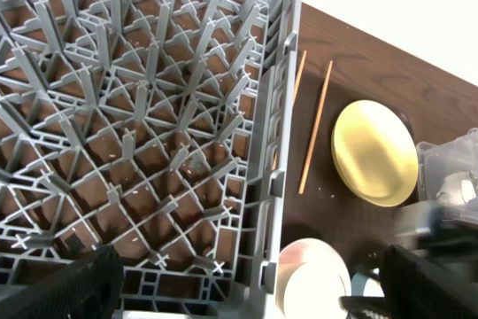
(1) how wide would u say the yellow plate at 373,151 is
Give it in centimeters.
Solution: About 18.2 centimeters.
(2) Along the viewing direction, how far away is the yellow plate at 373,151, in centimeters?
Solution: About 49.8 centimeters.
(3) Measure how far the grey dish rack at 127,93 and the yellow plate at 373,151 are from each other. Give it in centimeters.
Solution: About 40.0 centimeters.
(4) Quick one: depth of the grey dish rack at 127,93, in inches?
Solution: About 13.8 inches.
